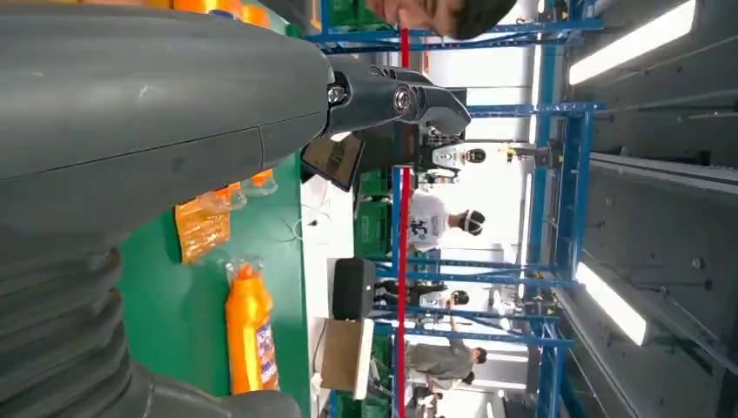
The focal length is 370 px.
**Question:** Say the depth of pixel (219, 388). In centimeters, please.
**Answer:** It's about 62.5 centimeters away.

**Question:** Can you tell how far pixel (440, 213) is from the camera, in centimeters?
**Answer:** Its depth is about 282.8 centimeters.

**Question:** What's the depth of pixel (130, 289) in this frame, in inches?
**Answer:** Roughly 17.2 inches.

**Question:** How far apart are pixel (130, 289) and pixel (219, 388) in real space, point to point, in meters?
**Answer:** Estimated: 0.282 meters.

